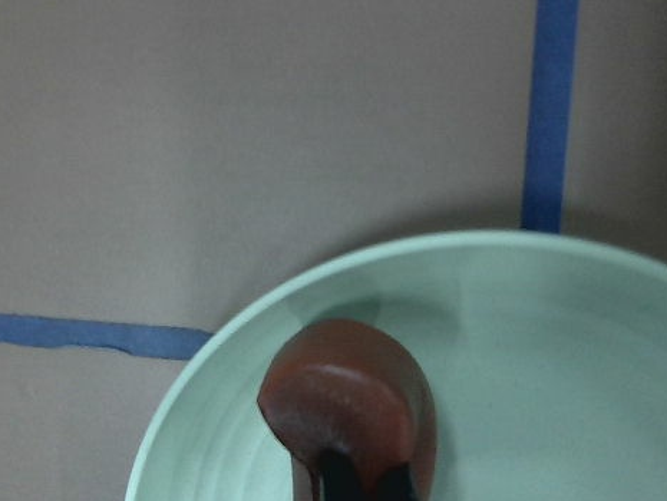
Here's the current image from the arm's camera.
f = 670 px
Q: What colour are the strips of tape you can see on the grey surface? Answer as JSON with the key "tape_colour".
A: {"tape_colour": "blue"}
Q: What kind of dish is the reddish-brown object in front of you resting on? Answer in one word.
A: Plate
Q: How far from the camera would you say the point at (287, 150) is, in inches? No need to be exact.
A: About 7 inches.
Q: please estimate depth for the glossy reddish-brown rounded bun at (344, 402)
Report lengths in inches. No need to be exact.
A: About 6 inches.
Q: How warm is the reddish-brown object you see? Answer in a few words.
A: Can't tell from the photo.
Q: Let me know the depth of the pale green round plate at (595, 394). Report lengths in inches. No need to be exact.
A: About 7 inches.
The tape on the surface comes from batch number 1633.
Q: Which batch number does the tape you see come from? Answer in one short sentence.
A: The tape comes from batch number 1633.
